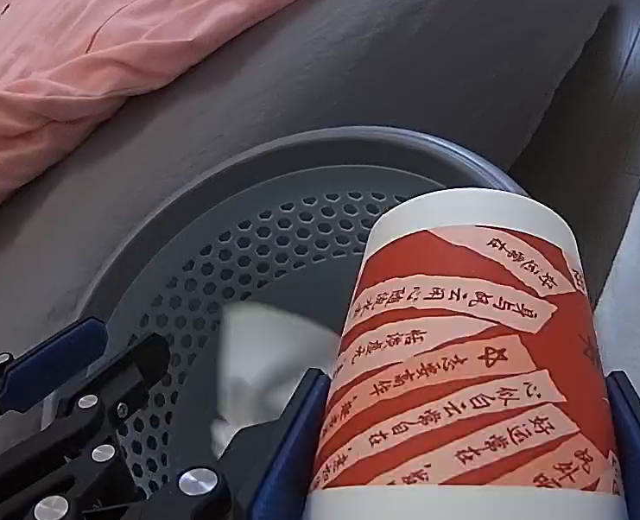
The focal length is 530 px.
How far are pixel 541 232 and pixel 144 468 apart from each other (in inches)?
10.56

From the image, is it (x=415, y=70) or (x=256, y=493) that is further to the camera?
(x=415, y=70)

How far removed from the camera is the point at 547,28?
0.54 metres

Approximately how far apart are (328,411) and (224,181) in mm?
221

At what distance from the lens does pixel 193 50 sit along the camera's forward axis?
0.35 metres

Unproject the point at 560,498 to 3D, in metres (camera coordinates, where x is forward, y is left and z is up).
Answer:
(0.068, -0.034, -0.037)

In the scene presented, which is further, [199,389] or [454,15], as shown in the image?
[454,15]

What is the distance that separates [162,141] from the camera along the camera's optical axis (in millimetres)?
343

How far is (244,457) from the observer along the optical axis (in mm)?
89

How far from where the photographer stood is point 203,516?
7.5 cm

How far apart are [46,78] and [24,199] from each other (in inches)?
3.60

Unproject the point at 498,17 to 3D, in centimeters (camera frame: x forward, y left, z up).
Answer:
(46.6, -16.6, 24.3)

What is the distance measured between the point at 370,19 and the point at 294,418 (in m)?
0.36

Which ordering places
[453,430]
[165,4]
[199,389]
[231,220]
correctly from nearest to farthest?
[453,430] → [231,220] → [199,389] → [165,4]

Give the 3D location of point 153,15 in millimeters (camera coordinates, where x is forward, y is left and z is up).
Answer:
(386, 147, 191)

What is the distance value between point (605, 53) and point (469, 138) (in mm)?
725

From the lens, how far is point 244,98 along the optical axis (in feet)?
1.14

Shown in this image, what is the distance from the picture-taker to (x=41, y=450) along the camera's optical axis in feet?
0.42

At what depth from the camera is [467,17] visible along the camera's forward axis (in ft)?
1.43

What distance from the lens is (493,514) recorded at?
0.07 m

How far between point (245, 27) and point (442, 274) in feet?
1.09

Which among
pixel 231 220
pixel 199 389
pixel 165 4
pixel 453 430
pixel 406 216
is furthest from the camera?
pixel 165 4

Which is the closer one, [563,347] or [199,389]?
[563,347]
